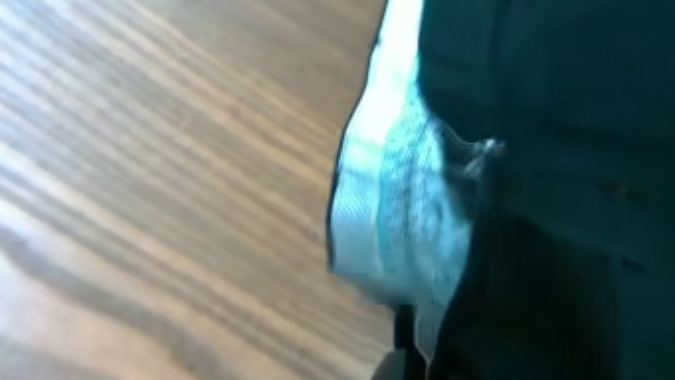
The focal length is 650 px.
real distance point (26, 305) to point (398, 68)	0.191 metres
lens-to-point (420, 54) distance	0.299 metres
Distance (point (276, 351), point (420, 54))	0.159 metres
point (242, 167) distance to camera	0.299 metres
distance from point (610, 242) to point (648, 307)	0.046 metres
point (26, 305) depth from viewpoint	0.296 metres
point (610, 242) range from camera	0.332 metres
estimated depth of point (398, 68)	0.301 metres
